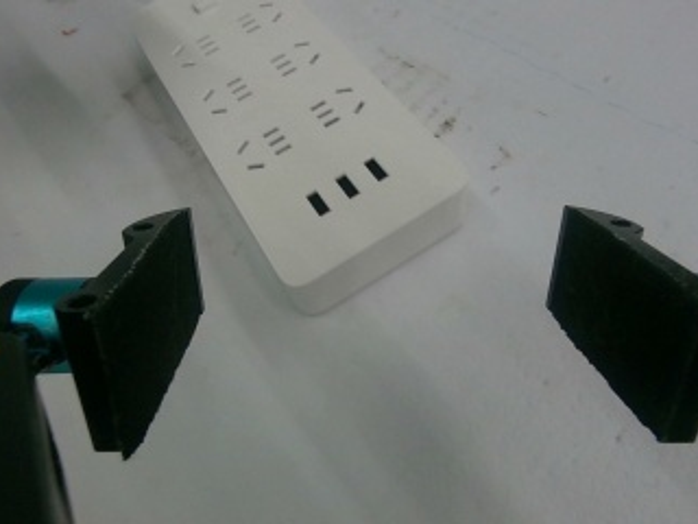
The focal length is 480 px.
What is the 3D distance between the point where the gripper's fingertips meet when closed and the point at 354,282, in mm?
83

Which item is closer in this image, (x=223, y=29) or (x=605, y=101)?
(x=605, y=101)

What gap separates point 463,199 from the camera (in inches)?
7.60

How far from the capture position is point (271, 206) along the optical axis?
19.6cm

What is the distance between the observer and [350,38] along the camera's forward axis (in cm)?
28.2

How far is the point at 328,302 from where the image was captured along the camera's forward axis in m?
0.196

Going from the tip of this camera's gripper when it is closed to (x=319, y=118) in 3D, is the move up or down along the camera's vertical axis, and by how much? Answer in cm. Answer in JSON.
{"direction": "up", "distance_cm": 7.1}

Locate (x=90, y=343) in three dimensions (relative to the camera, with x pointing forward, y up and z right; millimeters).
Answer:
(69, -12, -38)

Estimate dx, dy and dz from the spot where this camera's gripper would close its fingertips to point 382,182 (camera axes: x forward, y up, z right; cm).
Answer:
(8.0, 3.9, 0.8)

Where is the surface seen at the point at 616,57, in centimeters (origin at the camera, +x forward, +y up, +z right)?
(24.5, 10.5, 13.7)

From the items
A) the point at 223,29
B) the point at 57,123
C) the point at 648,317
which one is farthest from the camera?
the point at 57,123

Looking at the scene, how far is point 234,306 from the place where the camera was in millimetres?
210

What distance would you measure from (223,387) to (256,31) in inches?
7.22

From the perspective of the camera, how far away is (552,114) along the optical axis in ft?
0.766

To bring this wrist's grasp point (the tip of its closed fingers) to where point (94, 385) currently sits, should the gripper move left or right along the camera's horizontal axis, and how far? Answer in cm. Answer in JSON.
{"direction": "left", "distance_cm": 4.5}

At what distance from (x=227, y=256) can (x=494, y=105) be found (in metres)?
0.152

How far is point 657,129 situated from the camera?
221 millimetres

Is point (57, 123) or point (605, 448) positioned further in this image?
point (57, 123)

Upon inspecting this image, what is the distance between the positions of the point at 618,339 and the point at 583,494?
98 mm

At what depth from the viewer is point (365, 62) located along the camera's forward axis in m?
0.270

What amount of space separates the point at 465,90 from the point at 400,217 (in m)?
0.106

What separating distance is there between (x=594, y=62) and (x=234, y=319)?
22.1 cm

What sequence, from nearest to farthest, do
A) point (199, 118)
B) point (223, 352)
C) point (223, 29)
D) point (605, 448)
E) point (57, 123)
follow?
point (605, 448) → point (223, 352) → point (199, 118) → point (223, 29) → point (57, 123)

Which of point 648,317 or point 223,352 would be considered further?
point 223,352

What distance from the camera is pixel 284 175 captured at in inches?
7.96

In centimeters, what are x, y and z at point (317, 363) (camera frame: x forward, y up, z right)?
(19.3, -4.1, -1.3)

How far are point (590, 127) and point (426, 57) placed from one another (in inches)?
3.74
